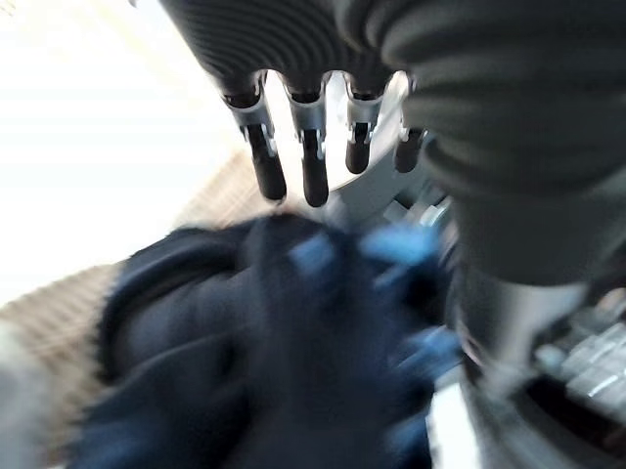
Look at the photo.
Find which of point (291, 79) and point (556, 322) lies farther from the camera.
Point (556, 322) sits farther back.
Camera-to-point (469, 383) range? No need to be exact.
159 millimetres from the camera.
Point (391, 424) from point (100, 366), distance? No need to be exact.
Around 160 millimetres, point to point.
